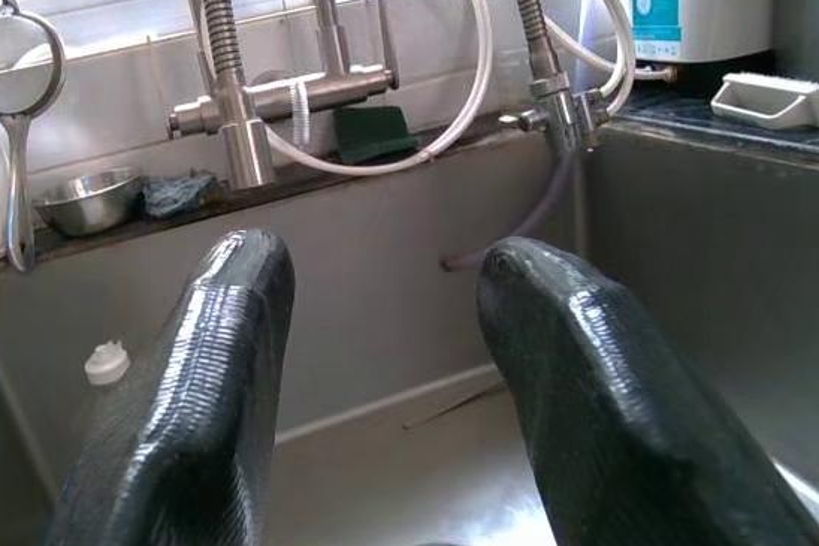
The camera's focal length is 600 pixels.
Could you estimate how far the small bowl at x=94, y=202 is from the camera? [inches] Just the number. 17.9
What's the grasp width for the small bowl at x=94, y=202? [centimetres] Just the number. 7.5
